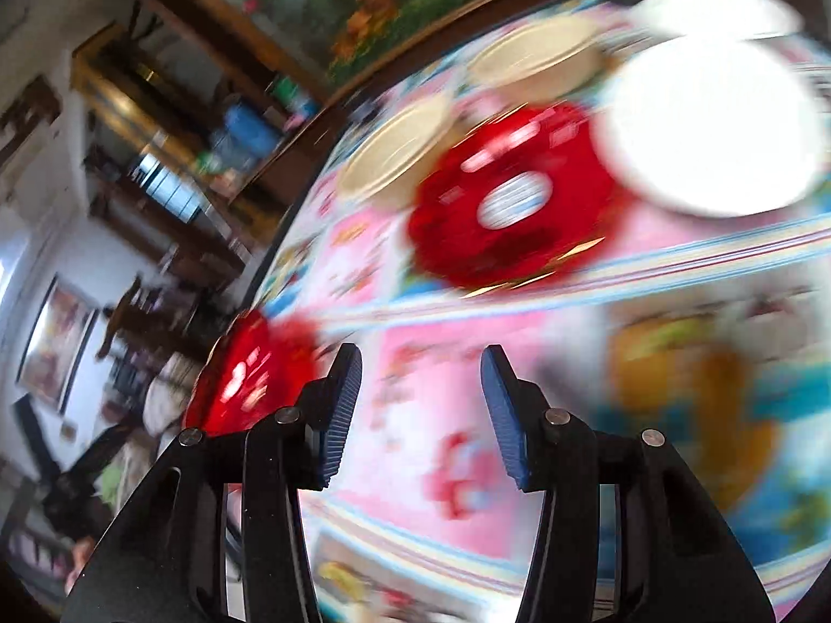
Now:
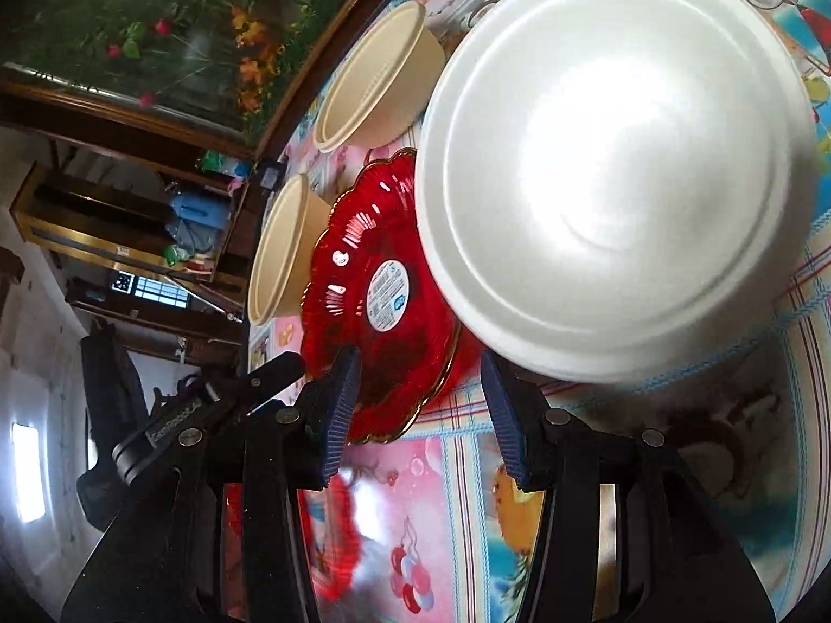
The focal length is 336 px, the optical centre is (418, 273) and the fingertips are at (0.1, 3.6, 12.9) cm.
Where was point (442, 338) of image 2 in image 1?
[576, 233]
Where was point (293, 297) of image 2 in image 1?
[403, 185]
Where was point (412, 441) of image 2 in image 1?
[510, 316]
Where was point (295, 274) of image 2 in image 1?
[416, 166]
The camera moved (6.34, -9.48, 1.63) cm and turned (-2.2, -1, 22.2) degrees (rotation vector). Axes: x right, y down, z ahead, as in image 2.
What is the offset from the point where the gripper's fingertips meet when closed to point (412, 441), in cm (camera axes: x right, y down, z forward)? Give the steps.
In image 1: (510, 316)
Lens distortion: too large to triangulate
Depth ≈ 16.0 cm
Right of the camera ≈ -0.3 cm
Down from the camera ≈ 8.8 cm
Offset = (right, down, depth) − fingertips = (-0.3, 8.8, 16.0) − (0.1, 3.6, 12.9) = (-0.4, 5.2, 3.1) cm
Between the fingers? no
